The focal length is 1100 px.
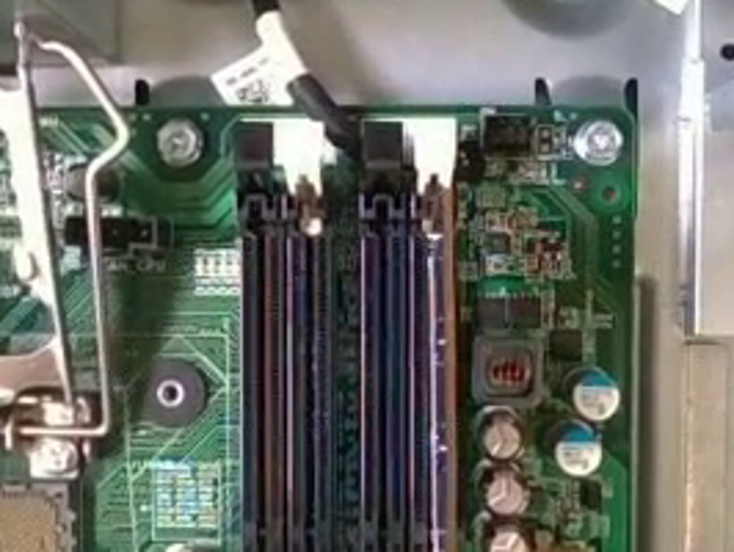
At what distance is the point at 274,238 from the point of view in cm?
18.1

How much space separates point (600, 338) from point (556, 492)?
2.8 cm

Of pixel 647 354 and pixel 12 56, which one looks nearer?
pixel 12 56

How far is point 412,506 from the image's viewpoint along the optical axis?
179 millimetres

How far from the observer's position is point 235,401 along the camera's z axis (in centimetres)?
18.9

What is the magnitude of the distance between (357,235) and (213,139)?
0.031 m

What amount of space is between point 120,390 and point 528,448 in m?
0.071

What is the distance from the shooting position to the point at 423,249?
179 millimetres

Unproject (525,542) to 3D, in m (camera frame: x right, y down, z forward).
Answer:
(0.026, 0.044, 0.178)

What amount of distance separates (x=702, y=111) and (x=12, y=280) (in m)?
0.124

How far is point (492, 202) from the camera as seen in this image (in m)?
0.188

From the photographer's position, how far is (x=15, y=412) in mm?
185

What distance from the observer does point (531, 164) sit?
0.619 feet

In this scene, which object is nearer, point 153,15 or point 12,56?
point 12,56

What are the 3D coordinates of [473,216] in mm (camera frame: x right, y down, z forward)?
(18, -10, 186)

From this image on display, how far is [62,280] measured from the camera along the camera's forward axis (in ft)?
0.614
